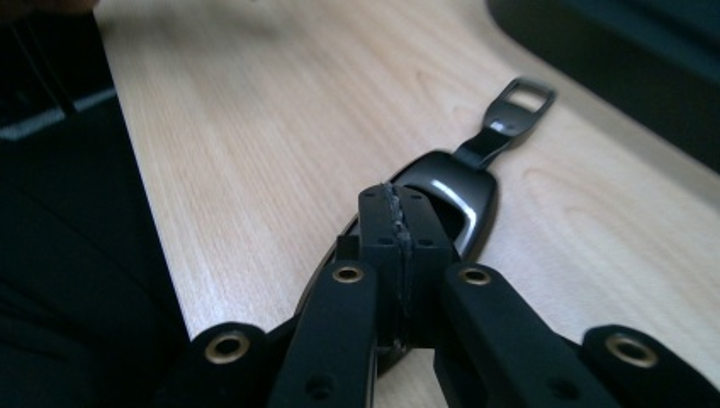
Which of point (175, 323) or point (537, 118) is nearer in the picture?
point (175, 323)

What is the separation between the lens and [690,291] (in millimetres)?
117

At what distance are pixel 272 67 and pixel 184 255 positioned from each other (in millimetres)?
113

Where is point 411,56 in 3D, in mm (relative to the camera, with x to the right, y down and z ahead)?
(28, -77, 194)

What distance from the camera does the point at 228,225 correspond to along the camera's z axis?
0.146m

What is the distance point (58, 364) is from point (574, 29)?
0.242m

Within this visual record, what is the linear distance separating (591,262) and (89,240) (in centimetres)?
19.8

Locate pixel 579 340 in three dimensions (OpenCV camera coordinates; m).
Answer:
(0.067, 0.042, 0.112)

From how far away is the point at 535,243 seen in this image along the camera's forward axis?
131 millimetres

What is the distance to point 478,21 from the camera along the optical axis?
0.678ft

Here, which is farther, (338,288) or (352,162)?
(352,162)

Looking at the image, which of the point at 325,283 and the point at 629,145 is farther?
the point at 629,145

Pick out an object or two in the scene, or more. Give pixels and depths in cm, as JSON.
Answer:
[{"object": "black key fob", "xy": [442, 199], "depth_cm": 11.6}]

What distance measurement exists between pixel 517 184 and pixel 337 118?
0.085 metres

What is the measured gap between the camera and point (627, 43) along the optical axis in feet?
0.475

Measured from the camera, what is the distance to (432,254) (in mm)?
75

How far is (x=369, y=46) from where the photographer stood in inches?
7.97

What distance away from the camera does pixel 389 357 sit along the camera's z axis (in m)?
0.106
